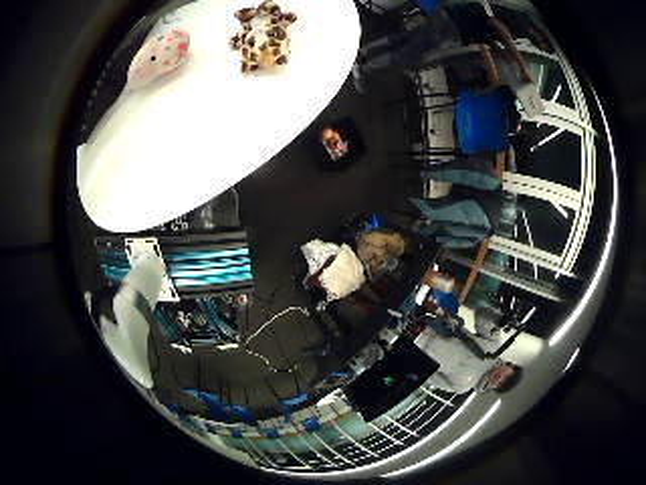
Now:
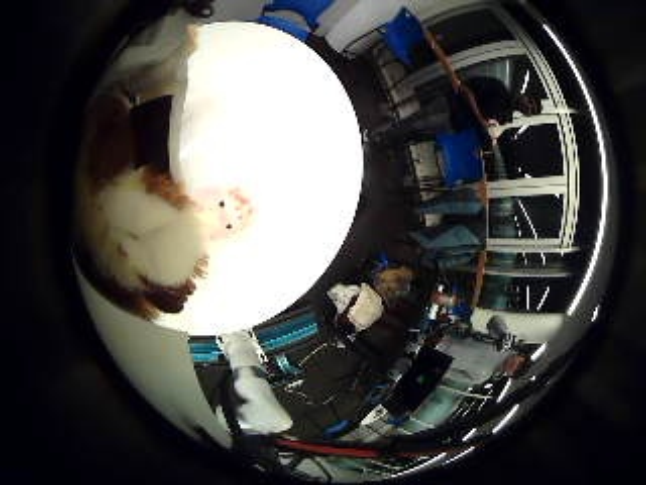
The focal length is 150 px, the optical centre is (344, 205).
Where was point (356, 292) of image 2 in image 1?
[334, 252]
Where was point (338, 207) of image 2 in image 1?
[304, 78]
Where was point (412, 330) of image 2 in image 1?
[393, 313]
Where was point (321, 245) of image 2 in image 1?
[262, 121]
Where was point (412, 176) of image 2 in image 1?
[424, 143]
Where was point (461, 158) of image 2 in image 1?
[482, 125]
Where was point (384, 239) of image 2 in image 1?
[380, 203]
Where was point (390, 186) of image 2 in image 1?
[397, 147]
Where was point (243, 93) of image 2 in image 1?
out of view
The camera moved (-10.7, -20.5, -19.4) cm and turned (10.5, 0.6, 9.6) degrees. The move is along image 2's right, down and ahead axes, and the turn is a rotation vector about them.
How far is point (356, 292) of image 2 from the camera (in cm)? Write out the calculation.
Same point in image 1: (334, 252)
Lens distortion: too large to triangulate
Depth: about 112.2 cm
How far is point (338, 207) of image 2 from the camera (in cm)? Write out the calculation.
Same point in image 1: (304, 78)
Lens distortion: too large to triangulate
Depth: about 48.8 cm
